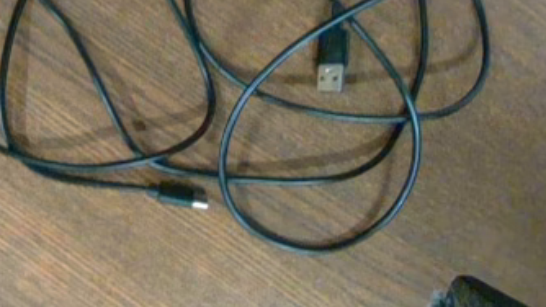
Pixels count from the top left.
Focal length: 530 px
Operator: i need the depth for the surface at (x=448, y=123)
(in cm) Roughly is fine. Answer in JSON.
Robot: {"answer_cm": 28}
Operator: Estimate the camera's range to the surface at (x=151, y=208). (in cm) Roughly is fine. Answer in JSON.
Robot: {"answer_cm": 24}
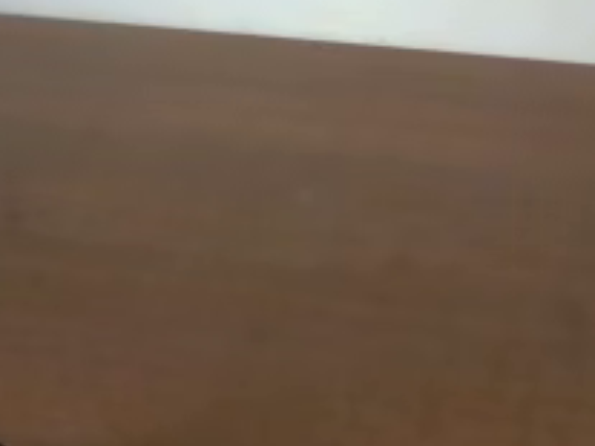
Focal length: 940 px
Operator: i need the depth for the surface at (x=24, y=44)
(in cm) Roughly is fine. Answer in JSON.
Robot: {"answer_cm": 67}
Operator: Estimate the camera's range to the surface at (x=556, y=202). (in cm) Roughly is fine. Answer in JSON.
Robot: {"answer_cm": 46}
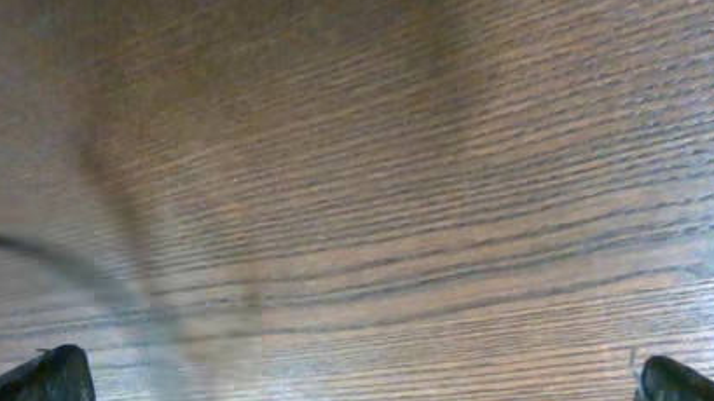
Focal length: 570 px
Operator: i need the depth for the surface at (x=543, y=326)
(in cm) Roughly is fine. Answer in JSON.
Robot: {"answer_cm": 16}
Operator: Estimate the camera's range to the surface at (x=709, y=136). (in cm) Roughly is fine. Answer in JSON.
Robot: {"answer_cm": 13}
